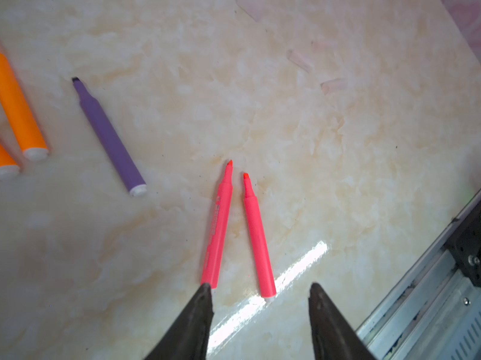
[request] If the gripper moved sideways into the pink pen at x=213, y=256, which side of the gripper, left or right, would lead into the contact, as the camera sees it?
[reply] Left.
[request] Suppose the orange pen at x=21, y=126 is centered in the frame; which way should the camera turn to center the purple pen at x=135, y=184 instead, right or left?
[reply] Right.
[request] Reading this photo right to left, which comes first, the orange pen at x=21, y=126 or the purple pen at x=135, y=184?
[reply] The purple pen.
